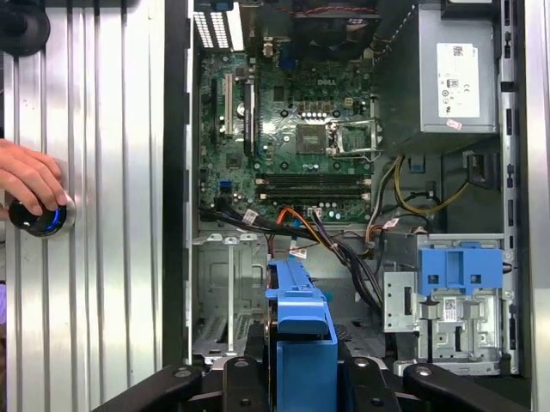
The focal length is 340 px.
Distance from the bracket @ (x=300, y=336) to the spot at (x=40, y=40)? Roughly is fine. -> 593mm
Range to the spot at (x=154, y=230)? Roughly is fine. -> 499mm
Range to the bracket @ (x=300, y=336)? Roughly is fine. -> 121mm
How far is the round knob @ (x=38, y=218) from me, looking through this camera? Roughly is fine. -> 444mm
Tell me if the spot at (x=40, y=40) is farther away than the spot at (x=461, y=349). Reply YES or NO. -> YES
Tell me which of the spot at (x=120, y=368) and the spot at (x=320, y=374) is more distant from the lens. -> the spot at (x=120, y=368)
So how far is the round knob @ (x=38, y=218) from the spot at (x=320, y=374)? Roughly is fine. -> 463mm
Determine whether the spot at (x=302, y=312) or the spot at (x=247, y=95) is closer to the camera. -> the spot at (x=302, y=312)
